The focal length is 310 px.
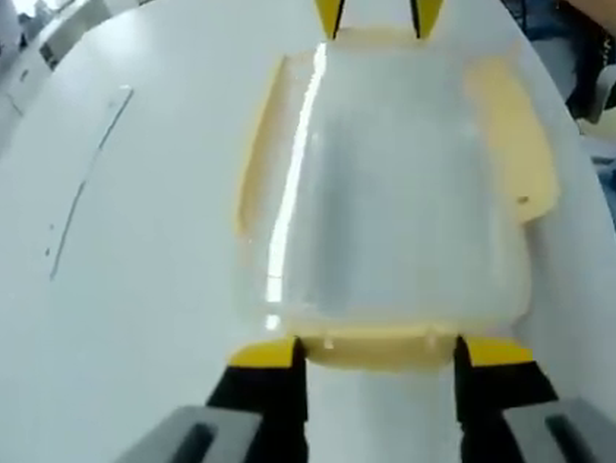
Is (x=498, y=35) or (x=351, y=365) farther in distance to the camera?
(x=498, y=35)

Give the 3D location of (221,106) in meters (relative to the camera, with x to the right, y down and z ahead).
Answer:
(-0.098, -0.128, 0.303)

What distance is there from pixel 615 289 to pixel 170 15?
821 millimetres

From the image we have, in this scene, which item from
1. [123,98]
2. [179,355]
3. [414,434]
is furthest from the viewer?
[123,98]

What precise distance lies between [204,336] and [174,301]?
0.04 m

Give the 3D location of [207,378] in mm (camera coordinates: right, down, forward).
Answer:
(-76, 103, 193)

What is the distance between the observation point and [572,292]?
6.12 inches

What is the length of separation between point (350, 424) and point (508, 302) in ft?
0.41

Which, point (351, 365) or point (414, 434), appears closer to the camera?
point (351, 365)

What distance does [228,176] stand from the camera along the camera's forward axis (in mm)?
259

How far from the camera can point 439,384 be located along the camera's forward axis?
0.526 ft

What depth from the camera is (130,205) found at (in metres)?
0.27

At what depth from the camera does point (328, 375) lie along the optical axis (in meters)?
0.18

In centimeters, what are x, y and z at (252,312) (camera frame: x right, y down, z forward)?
(-4.0, 5.6, 20.6)

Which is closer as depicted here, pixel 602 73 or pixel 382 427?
pixel 382 427

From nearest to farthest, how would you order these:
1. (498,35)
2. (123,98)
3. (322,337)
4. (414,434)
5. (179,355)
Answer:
(322,337) < (414,434) < (179,355) < (498,35) < (123,98)

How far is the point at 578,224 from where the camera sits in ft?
0.56

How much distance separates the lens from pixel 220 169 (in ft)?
0.87

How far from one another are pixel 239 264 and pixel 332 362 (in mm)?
127

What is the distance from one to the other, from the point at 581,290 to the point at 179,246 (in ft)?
1.02

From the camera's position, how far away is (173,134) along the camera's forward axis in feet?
0.99

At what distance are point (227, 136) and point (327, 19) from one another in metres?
0.14

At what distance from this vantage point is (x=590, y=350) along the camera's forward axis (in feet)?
0.44
